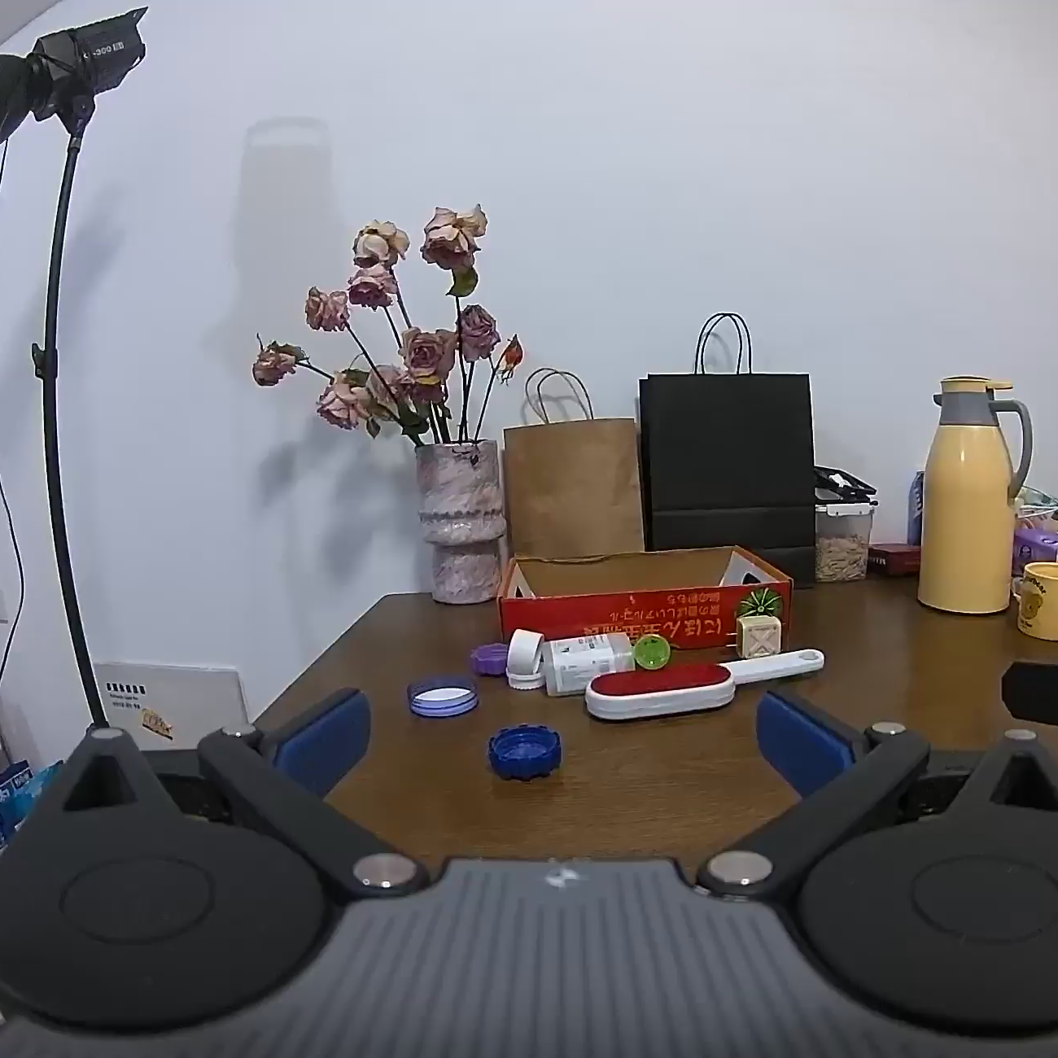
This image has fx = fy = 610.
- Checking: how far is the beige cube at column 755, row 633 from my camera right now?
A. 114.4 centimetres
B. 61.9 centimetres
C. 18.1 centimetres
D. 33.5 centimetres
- B. 61.9 centimetres
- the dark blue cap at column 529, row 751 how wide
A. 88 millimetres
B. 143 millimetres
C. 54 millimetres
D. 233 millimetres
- C. 54 millimetres
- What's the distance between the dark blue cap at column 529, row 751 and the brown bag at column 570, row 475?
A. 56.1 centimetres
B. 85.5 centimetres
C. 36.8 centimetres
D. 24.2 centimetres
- A. 56.1 centimetres
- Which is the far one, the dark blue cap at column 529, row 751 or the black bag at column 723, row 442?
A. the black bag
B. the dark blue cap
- A. the black bag
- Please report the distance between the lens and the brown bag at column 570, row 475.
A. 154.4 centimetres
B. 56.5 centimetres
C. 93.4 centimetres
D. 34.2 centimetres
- C. 93.4 centimetres
